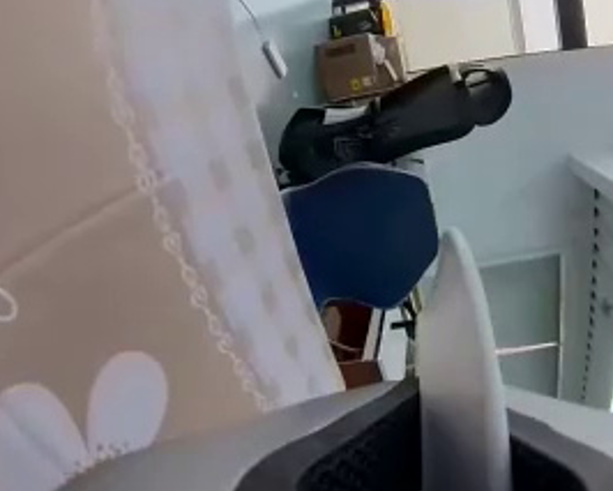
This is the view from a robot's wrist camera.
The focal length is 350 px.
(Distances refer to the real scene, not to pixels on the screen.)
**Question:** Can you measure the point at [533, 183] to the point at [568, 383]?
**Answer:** 11ft

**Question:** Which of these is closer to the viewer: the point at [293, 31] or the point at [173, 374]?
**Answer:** The point at [173, 374]

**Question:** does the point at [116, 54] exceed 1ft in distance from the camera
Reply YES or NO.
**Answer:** NO

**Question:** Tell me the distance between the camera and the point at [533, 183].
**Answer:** 10ft

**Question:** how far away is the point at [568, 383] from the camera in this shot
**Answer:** 13ft

